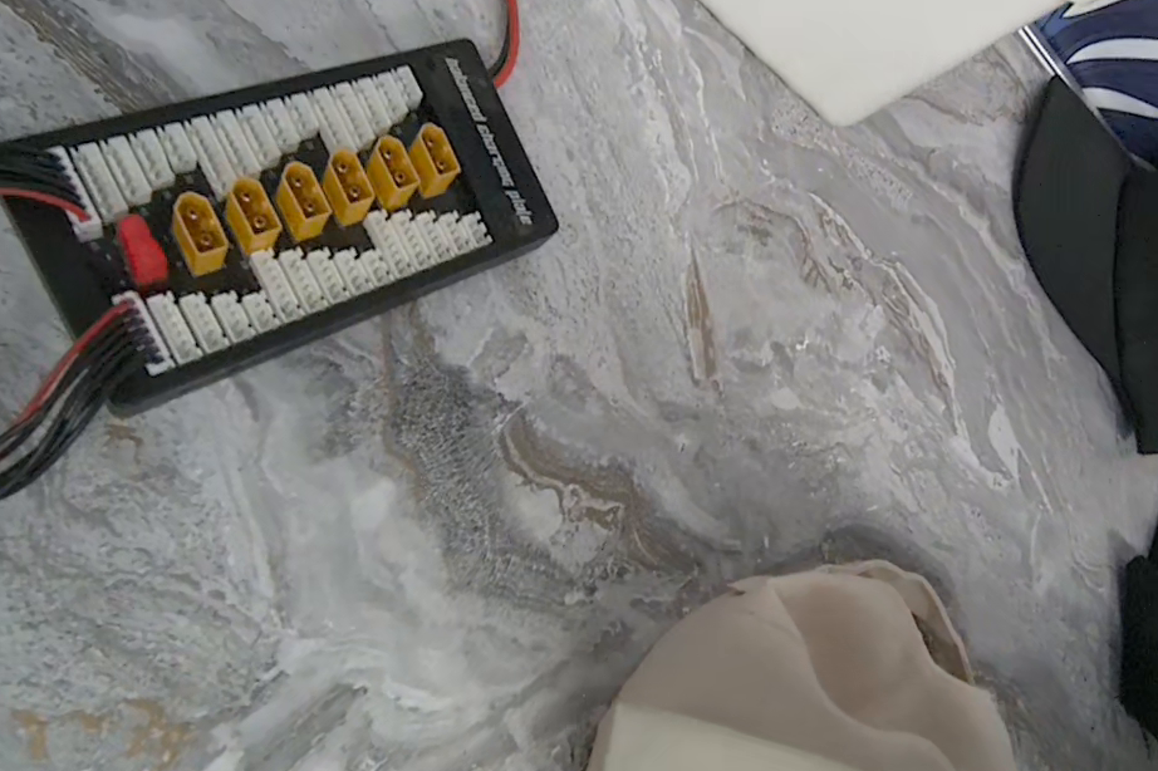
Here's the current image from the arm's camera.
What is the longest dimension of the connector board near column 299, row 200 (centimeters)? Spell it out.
Fourteen centimetres

